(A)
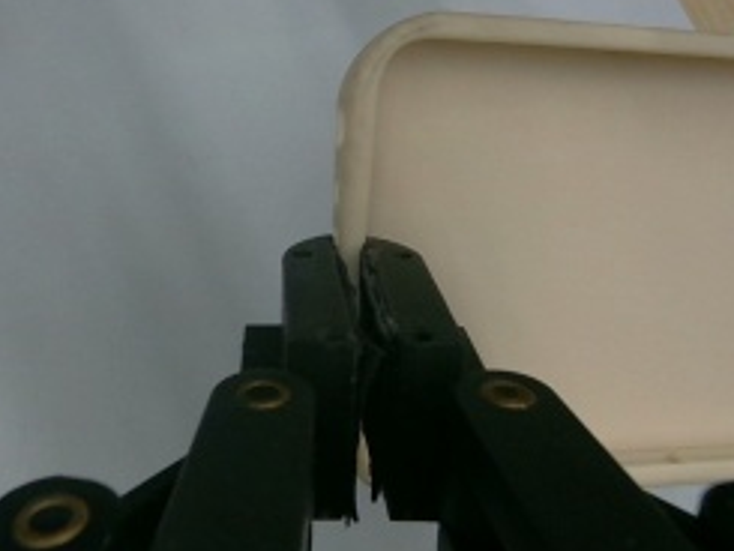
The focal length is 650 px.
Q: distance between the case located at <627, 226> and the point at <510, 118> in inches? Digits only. 1.0
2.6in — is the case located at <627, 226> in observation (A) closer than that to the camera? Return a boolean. false
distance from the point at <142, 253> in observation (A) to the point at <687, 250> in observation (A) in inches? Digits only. 5.9
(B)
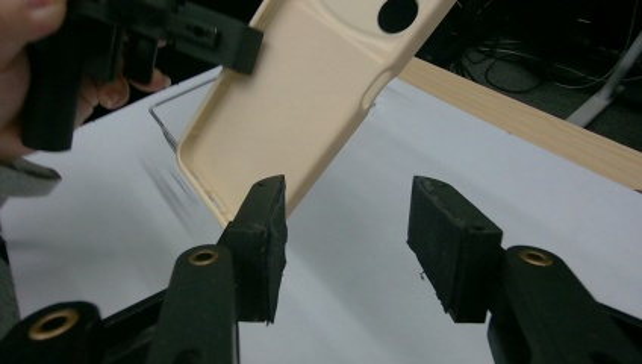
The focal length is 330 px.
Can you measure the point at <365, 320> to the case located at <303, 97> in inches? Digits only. 7.3
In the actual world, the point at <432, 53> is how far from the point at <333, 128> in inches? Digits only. 65.5
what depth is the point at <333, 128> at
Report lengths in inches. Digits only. 5.7
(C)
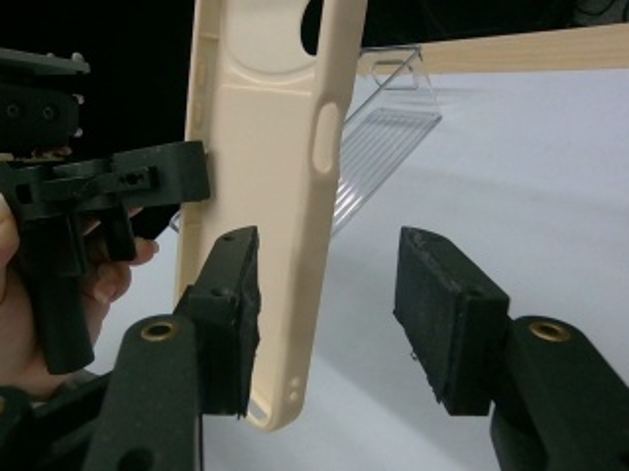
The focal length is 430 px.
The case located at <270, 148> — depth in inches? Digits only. 5.4
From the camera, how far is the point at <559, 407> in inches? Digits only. 2.1
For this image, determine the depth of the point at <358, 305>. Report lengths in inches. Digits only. 12.1
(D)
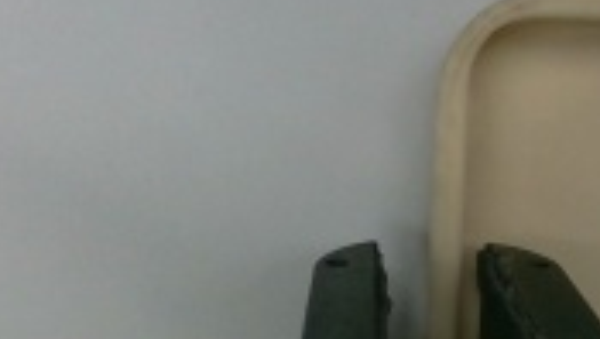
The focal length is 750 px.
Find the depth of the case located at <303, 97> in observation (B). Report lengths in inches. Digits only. 6.1
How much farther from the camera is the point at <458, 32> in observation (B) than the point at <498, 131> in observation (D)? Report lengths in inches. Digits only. 60.1
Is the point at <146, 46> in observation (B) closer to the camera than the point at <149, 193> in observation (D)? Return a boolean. false
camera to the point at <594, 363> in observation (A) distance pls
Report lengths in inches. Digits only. 4.2
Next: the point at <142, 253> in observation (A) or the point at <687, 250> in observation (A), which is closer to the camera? point at <687, 250> in observation (A)
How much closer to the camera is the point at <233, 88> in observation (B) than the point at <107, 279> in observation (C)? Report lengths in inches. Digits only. 1.6
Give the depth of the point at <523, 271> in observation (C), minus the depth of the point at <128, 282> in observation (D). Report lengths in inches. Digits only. 5.8
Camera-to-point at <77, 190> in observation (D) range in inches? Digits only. 4.7
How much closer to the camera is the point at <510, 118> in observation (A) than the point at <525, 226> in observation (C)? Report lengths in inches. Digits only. 7.6
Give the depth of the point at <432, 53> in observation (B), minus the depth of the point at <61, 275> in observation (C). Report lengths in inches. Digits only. 55.5
